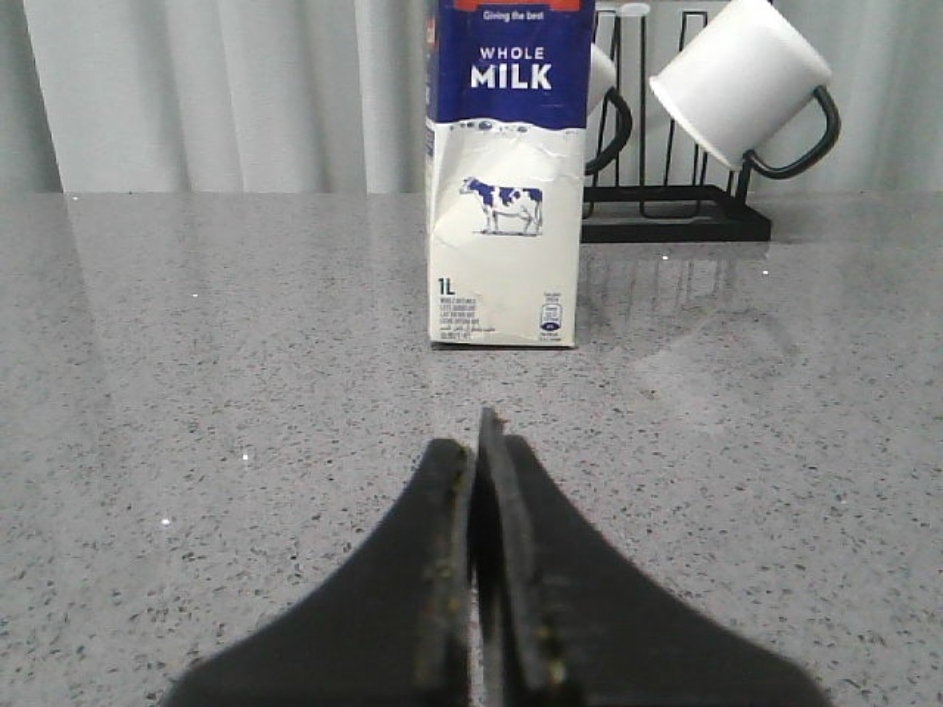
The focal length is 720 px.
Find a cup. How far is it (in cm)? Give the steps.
Pixel: (747, 72)
Opposite edges: (697, 35), (817, 159)
Apparent span = √((817 - 697)² + (159 - 35)²) = 173 px
True span ≈ 11.6 cm
Distance = focal length × true span / apparent span = 720 × 11.6 / 173 = 48.3 cm
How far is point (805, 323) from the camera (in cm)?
40.2
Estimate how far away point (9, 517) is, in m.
0.250
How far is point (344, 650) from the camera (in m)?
0.061
